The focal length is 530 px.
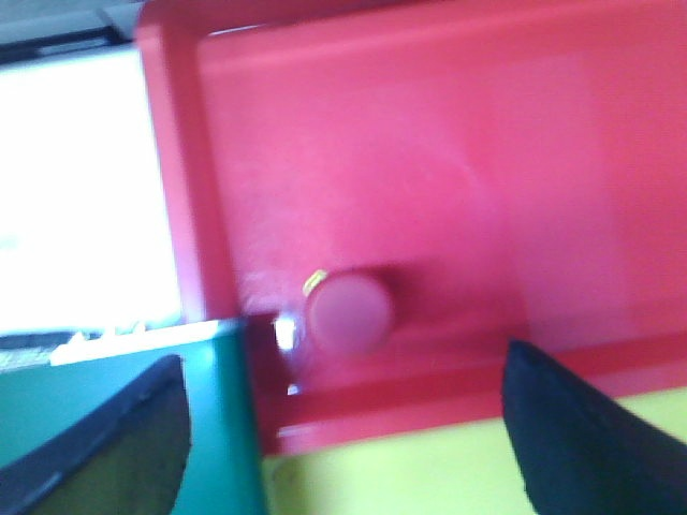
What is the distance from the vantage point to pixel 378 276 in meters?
0.295

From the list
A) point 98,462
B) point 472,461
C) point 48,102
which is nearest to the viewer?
point 98,462

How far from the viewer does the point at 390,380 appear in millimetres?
289

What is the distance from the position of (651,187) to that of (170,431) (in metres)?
0.291

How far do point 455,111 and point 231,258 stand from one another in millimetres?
151

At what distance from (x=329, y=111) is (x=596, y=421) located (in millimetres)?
248

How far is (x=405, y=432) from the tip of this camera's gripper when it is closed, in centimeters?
15.6

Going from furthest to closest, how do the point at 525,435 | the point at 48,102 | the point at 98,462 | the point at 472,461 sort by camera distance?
1. the point at 48,102
2. the point at 472,461
3. the point at 525,435
4. the point at 98,462

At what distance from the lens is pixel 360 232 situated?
297 mm

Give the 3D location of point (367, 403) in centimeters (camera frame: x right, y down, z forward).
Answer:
(1.5, 8.3, 27.7)

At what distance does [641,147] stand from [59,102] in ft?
1.088

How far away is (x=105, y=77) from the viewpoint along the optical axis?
1.011ft

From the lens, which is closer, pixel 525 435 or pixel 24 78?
pixel 525 435

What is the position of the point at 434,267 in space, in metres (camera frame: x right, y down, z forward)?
(0.053, 0.013, 0.295)

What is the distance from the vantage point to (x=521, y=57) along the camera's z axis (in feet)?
0.996

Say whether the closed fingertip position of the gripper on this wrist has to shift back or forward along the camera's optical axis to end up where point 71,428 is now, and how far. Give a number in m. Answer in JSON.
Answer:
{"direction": "back", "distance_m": 0.033}

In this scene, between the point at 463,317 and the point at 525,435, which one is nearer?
the point at 525,435

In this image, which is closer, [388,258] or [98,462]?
[98,462]

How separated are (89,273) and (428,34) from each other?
0.771 ft

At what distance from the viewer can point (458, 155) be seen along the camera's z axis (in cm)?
30.0

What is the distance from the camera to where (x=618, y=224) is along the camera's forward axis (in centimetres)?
29.5

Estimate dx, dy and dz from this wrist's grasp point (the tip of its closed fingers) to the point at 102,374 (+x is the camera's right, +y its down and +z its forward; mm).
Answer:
(-102, 22, 106)

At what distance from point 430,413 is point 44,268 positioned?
0.225 m

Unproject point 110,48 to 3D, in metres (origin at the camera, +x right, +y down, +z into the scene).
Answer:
(-0.133, -0.114, 0.309)

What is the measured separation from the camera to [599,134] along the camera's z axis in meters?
0.300

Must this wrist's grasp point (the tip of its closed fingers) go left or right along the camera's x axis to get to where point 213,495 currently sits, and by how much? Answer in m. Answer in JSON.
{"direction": "left", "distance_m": 0.055}

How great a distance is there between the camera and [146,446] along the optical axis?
93mm
